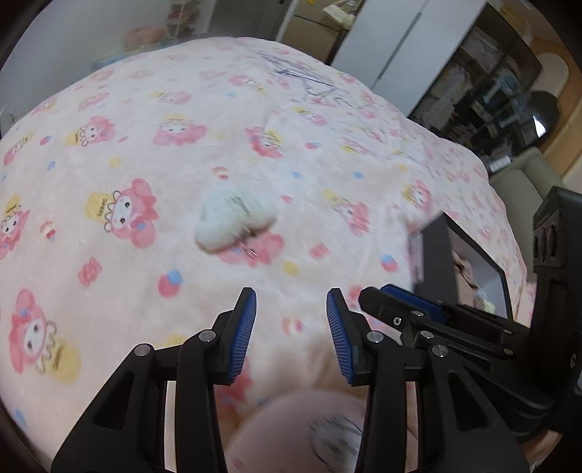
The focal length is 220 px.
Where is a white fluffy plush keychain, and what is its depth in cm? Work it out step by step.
Position in the image: (233, 214)
Edges: (218, 189), (243, 239)
Size in the image = sqrt((243 - 218)^2 + (239 - 189)^2) = 56 px
True size ≈ 6.6 cm
Distance = focal length * true size / size in the image = 220 * 6.6 / 56 = 25.9 cm
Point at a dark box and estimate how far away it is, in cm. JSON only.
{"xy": [433, 245], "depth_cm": 30.7}
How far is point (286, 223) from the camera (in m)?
0.300
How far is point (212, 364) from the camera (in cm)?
6.7
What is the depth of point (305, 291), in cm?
26.2
